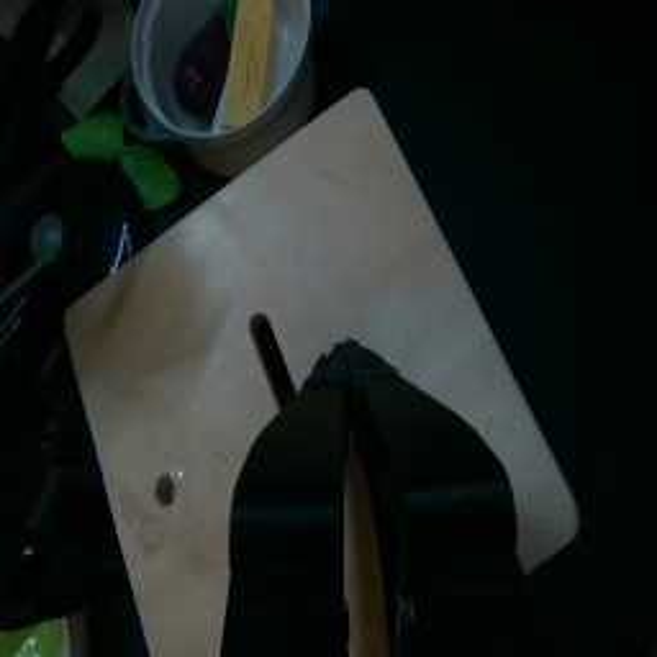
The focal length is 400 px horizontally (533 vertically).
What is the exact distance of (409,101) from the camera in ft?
0.940

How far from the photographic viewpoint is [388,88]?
287mm

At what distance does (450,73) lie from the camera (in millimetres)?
286

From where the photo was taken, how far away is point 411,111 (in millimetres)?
287
